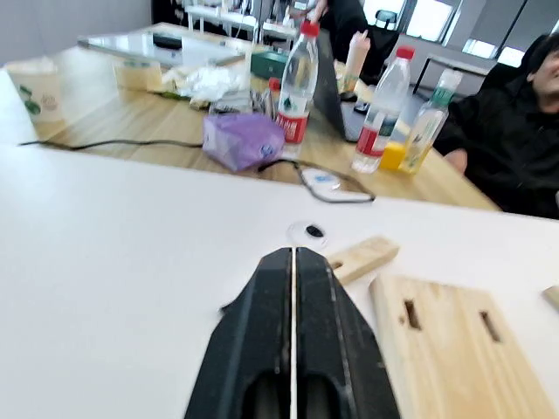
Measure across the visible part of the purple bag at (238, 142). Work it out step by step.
Physical size ≈ 15.3 cm
Edges: (203, 142), (284, 142)
Size in the image = 284 - 203 = 81 px
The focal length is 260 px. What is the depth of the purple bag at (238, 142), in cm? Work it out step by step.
Distance from the camera = focal length · physical size / size in the image = 260 · 15.3 / 81 = 49.1 cm
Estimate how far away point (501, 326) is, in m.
0.277
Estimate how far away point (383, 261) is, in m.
0.343
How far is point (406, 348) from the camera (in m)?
0.239
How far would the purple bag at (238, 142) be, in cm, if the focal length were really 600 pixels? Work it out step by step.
Distance from the camera = focal length · physical size / size in the image = 600 · 15.3 / 81 = 113.3 cm
